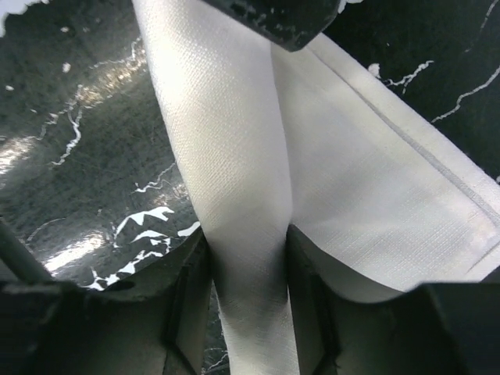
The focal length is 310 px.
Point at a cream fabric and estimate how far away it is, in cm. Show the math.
Position in the image: (285, 138)
Endpoints: (190, 193), (432, 128)
Apparent size = sqrt((432 - 190)**2 + (193 - 128)**2) = 251 px
Physical size ~ 10.8 cm
Distance = focal length * physical size / apparent size = 310 * 10.8 / 251 = 13.3 cm
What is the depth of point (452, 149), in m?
0.14
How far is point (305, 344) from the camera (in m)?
0.09
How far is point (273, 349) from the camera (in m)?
0.14
